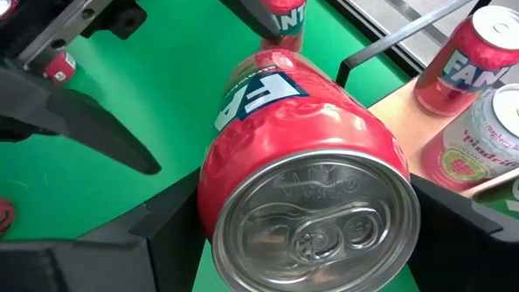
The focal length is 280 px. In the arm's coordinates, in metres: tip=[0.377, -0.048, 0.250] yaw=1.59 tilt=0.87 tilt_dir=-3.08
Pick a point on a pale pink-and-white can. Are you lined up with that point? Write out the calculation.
Pale pink-and-white can: pixel (489, 148)
Spot straight below the gripper: (305, 180)
Error right in the image ≈ 0.155 m
Error up in the image ≈ 0.062 m
Image right, in the arm's axes = (cos(yaw), sin(yaw)) = (cos(1.59), sin(1.59)) = (-0.019, 1.000)
Image up, in the arm's axes = (-sin(yaw), cos(yaw)) = (-1.000, -0.019)
Move = error right * image right + error up * image up = 0.155 * (-0.019, 1.000) + 0.062 * (-1.000, -0.019) = (-0.065, 0.154) m
Goal = tip + move = (0.377, -0.048) + (-0.065, 0.154) = (0.312, 0.106) m
Length of the move = sqrt((-0.065)^2 + 0.154^2) = 0.167 m
Lined up (within 0.02 m)? 0.167 >= 0.02, so no
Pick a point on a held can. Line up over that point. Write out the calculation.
Held can: pixel (297, 183)
Spot straight below the gripper: (305, 180)
Error right in the image ≈ -0.003 m
Error up in the image ≈ -0.015 m
Image right, in the arm's axes = (cos(yaw), sin(yaw)) = (cos(1.59), sin(1.59)) = (-0.019, 1.000)
Image up, in the arm's axes = (-sin(yaw), cos(yaw)) = (-1.000, -0.019)
Move = error right * image right + error up * image up = -0.003 * (-0.019, 1.000) + (-0.015) * (-1.000, -0.019) = (0.015, -0.003) m
Goal = tip + move = (0.377, -0.048) + (0.015, -0.003) = (0.392, -0.051) m
Length of the move = sqrt(0.015^2 + (-0.003)^2) = 0.015 m
Lined up before moving (within 0.02 m)? 0.015 < 0.02, so yes
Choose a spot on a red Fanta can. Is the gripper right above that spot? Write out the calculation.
Red Fanta can: pixel (473, 60)
Spot straight below the gripper: (305, 180)
Error right in the image ≈ 0.170 m
Error up in the image ≈ 0.153 m
Image right, in the arm's axes = (cos(yaw), sin(yaw)) = (cos(1.59), sin(1.59)) = (-0.019, 1.000)
Image up, in the arm's axes = (-sin(yaw), cos(yaw)) = (-1.000, -0.019)
Move = error right * image right + error up * image up = 0.170 * (-0.019, 1.000) + 0.153 * (-1.000, -0.019) = (-0.156, 0.167) m
Goal = tip + move = (0.377, -0.048) + (-0.156, 0.167) = (0.221, 0.119) m
Length of the move = sqrt((-0.156)^2 + 0.167^2) = 0.229 m
Lined up (within 0.02 m)? 0.229 >= 0.02, so no
